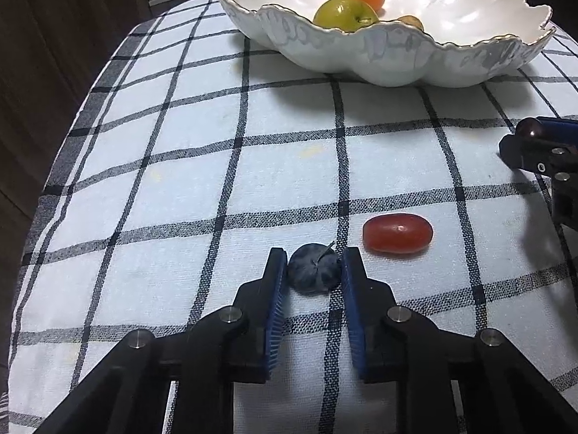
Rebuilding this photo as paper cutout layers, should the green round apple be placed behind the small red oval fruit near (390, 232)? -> Yes
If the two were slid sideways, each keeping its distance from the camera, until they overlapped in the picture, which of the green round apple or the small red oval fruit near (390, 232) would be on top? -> The small red oval fruit
